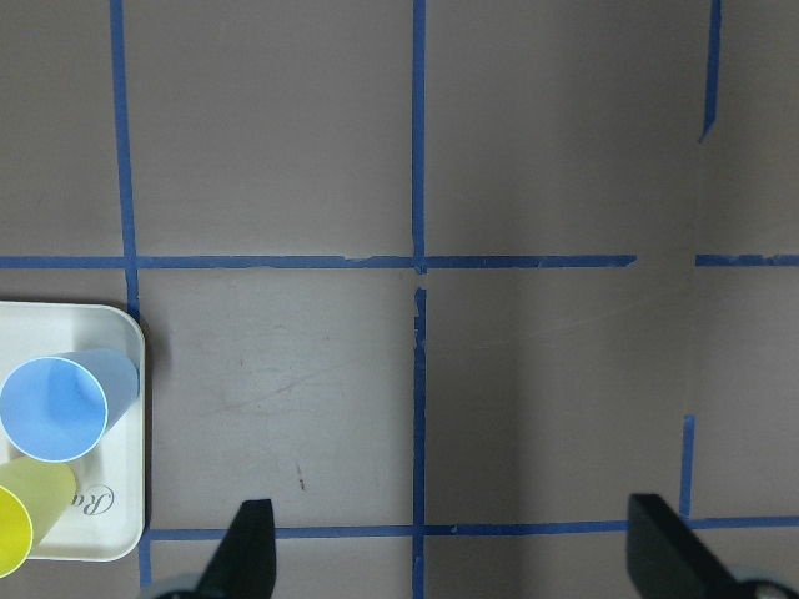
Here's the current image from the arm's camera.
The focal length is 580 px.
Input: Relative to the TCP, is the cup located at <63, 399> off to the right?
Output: No.
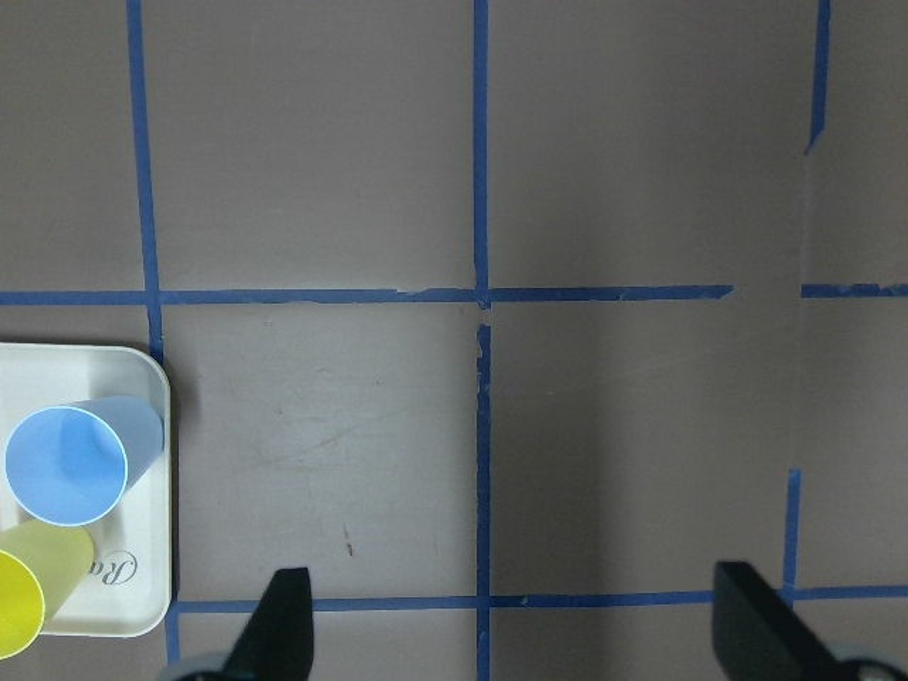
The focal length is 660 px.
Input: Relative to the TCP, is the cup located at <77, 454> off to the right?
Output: No.
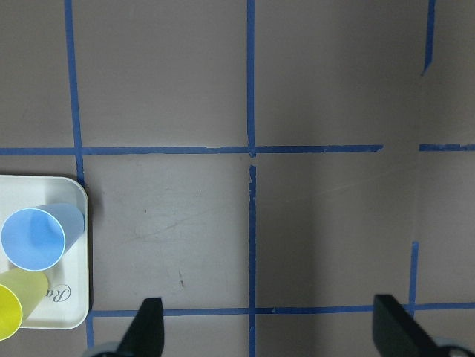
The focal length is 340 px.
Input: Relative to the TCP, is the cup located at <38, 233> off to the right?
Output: No.
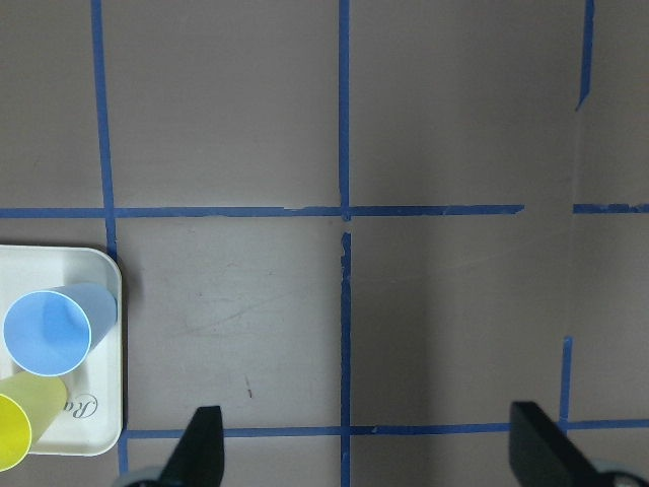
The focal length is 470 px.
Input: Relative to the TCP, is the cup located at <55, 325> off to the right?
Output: No.
